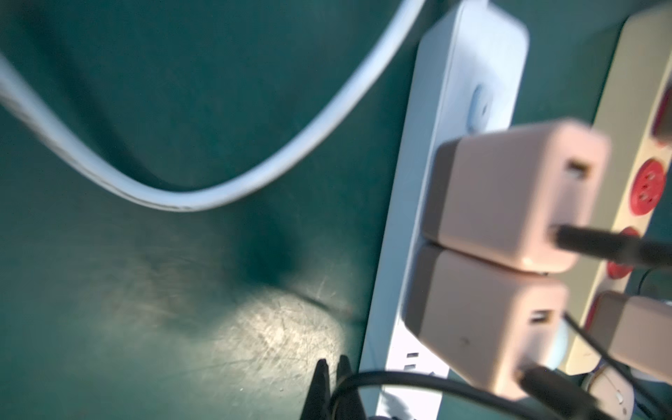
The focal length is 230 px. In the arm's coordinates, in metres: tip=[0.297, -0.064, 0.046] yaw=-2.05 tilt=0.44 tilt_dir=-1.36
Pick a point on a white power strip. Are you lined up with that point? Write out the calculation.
White power strip: at (472, 50)
Going straight down, the gripper lands at: (309, 315)
Error right in the picture ≈ 0.064 m
Error up in the picture ≈ 0.118 m
Picture right, in the arm's axes = (cos(yaw), sin(yaw)) = (cos(-2.05), sin(-2.05)) = (-0.461, -0.887)
Picture up, in the arm's axes = (-sin(yaw), cos(yaw)) = (0.887, -0.461)
Move = error right × picture right + error up × picture up = 0.064 × (-0.461, -0.887) + 0.118 × (0.887, -0.461) = (0.075, -0.111) m
New position = tip + move = (0.297, -0.064) + (0.075, -0.111) = (0.372, -0.175) m
Distance to move = √(0.075² + (-0.111)²) = 0.134 m
Lined up (within 0.02 m)? 0.134 ≥ 0.02, so no
